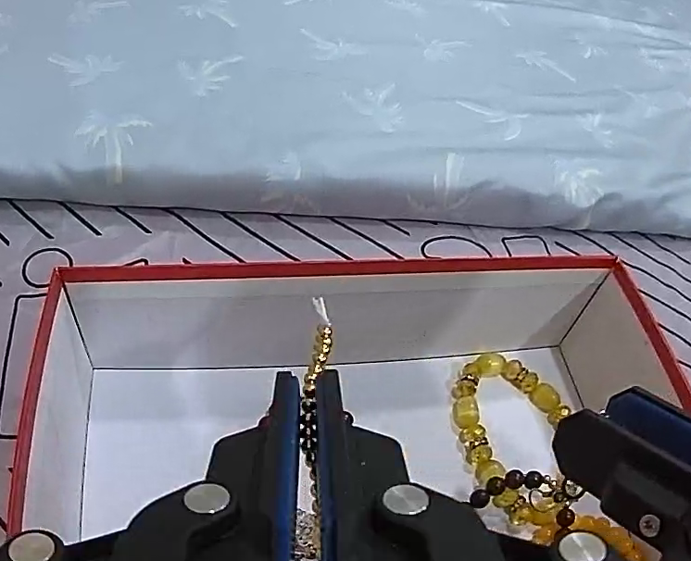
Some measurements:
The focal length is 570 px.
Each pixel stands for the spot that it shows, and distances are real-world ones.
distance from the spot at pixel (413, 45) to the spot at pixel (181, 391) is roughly 297 millimetres
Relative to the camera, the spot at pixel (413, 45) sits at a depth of 390 millimetres.
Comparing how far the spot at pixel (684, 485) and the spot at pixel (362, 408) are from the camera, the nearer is the spot at pixel (684, 485).
